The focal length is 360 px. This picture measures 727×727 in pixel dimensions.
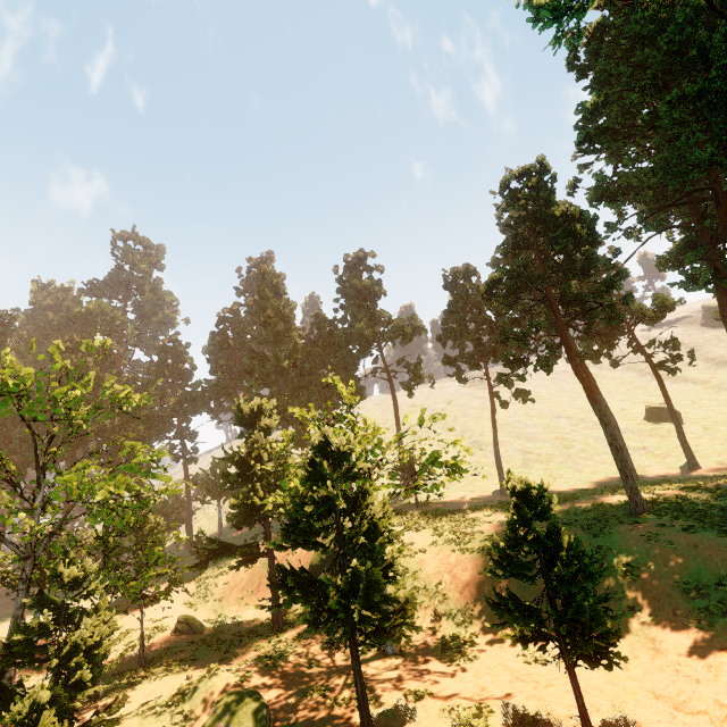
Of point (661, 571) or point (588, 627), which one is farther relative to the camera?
point (661, 571)

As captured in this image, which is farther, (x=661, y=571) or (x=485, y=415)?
(x=485, y=415)

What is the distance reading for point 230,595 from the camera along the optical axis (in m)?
27.3

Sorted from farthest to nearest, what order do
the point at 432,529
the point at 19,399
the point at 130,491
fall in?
the point at 432,529, the point at 130,491, the point at 19,399

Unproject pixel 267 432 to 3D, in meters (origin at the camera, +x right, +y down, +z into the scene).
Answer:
(-6.40, 4.58, 24.22)

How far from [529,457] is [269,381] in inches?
1316

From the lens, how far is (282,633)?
64.6ft

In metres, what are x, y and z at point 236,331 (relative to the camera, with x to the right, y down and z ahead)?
(-17.94, -4.59, 51.50)

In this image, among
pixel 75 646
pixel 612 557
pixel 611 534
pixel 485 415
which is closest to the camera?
pixel 75 646

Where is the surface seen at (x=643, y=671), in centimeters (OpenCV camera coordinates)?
(863, 951, 1120)

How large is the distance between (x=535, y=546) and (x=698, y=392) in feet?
253

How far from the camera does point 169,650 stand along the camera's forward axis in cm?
1952

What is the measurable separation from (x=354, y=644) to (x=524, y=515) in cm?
611

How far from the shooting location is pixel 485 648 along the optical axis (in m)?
14.6

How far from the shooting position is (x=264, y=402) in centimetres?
2519

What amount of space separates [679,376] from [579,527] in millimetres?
73589

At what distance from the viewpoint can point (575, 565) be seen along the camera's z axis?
9031 millimetres

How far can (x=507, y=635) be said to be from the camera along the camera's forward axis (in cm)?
1063

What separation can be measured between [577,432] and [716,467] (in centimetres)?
1880

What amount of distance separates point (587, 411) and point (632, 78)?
166 ft

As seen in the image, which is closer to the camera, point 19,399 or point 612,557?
point 19,399

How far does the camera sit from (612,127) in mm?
23688

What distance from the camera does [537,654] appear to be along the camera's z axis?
13430mm
